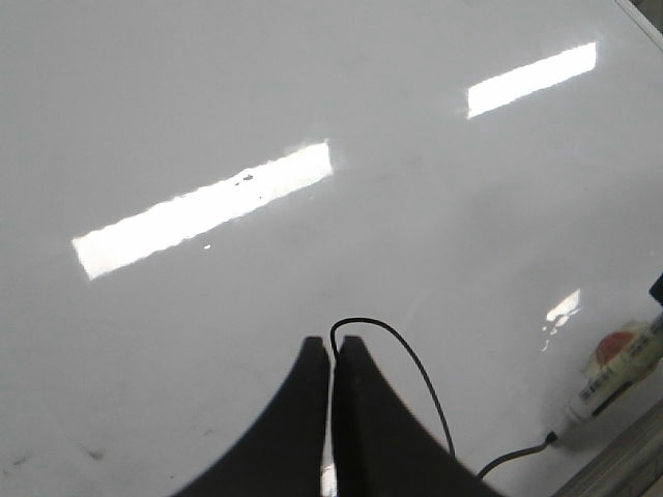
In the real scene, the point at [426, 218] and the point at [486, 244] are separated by 4.5 cm, point to point.
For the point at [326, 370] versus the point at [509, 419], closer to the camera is the point at [326, 370].
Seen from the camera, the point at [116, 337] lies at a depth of 26.0 cm.
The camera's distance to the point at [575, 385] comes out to 31.8 cm.
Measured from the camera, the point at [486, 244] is 35.0 cm away.
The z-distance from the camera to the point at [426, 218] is 34.6 cm.
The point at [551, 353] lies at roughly 32.5 cm from the camera.
